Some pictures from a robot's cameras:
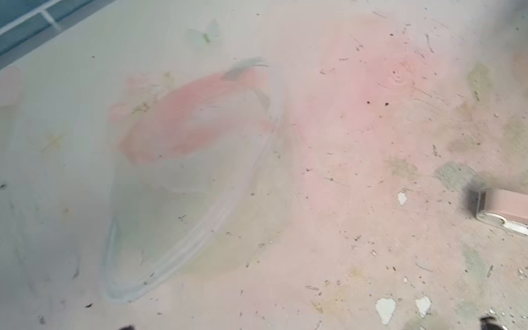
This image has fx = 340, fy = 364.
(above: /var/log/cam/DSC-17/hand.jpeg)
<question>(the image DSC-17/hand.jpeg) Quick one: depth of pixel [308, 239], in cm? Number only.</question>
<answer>33.8</answer>
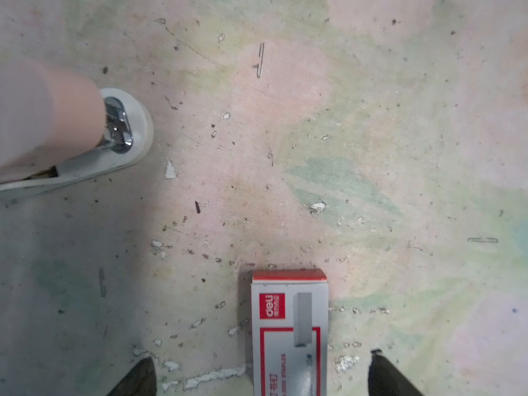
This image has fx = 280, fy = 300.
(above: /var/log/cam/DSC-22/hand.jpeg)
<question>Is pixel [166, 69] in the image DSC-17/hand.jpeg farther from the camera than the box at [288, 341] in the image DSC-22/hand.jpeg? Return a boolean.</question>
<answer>True</answer>
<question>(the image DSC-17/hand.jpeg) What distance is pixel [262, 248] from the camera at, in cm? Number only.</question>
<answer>34.0</answer>
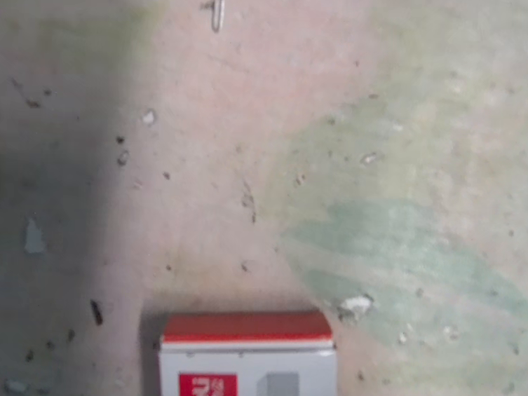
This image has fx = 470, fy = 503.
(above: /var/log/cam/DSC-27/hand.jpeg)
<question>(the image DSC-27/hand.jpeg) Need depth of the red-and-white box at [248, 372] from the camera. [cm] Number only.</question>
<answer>7.9</answer>
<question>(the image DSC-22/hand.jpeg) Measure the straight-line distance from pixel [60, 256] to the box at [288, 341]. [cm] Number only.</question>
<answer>10.3</answer>
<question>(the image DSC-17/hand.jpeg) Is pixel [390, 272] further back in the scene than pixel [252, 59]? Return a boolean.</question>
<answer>False</answer>
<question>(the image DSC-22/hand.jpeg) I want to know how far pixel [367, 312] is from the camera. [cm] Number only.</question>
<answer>12.1</answer>
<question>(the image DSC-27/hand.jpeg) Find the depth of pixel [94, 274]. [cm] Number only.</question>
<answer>9.1</answer>
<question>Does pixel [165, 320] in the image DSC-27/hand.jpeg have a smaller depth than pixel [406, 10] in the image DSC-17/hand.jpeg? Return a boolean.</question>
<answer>True</answer>
